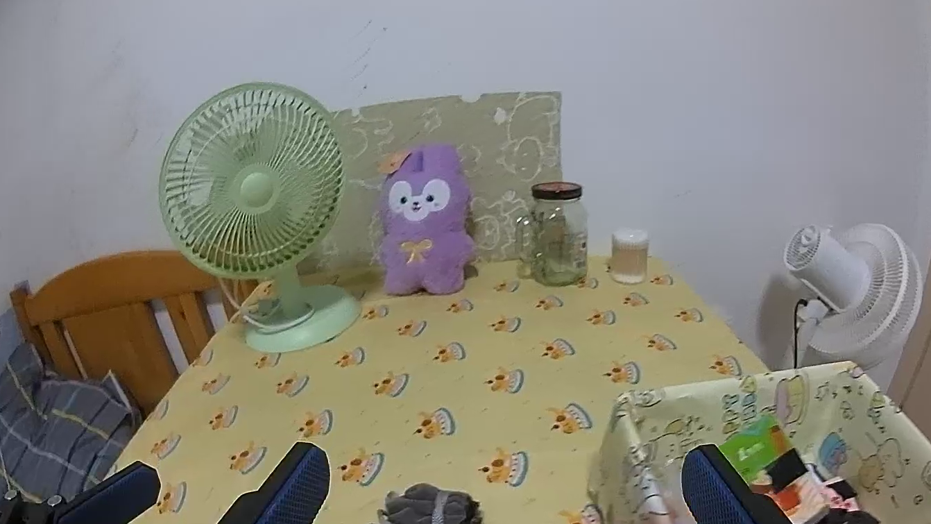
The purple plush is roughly 11.9 cm across.
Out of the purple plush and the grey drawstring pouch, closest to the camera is the grey drawstring pouch.
